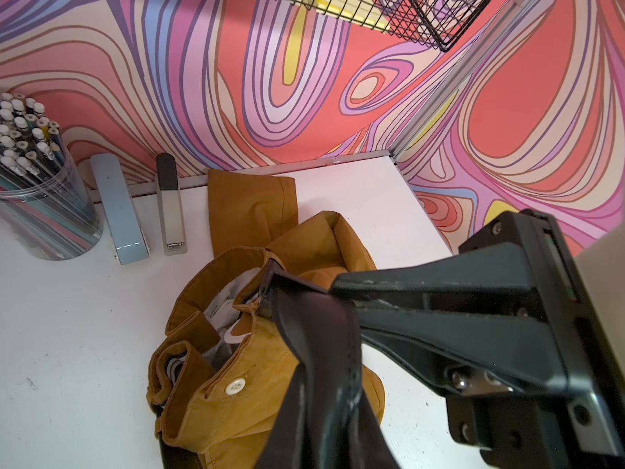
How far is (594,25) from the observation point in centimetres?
45.2

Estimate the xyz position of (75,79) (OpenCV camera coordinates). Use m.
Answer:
(-0.277, -0.170, 0.315)

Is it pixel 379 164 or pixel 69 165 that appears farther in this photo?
pixel 379 164

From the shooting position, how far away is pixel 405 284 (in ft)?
0.358

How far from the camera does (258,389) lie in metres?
0.215

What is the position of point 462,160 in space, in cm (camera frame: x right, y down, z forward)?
(40.9, -18.8, 69.5)

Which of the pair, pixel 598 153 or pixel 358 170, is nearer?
pixel 598 153

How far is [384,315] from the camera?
4.26 inches

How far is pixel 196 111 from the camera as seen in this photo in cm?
42.6

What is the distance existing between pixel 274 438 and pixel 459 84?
2.691ft

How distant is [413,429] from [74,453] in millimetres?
471

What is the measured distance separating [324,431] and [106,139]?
47.2cm

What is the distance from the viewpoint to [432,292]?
108mm

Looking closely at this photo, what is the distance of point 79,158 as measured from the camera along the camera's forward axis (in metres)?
0.389

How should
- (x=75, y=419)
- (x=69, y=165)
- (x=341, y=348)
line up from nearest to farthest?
(x=341, y=348) → (x=69, y=165) → (x=75, y=419)

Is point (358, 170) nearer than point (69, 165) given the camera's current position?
No

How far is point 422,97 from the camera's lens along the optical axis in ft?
2.257

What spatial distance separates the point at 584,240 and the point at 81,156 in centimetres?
91.8

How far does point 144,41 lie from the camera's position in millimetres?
319

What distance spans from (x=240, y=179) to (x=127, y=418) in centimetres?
38.5

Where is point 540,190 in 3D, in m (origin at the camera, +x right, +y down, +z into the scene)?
(0.513, -0.092, 0.568)

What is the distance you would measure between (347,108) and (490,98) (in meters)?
0.351

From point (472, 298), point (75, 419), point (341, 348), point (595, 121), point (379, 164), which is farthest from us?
point (379, 164)
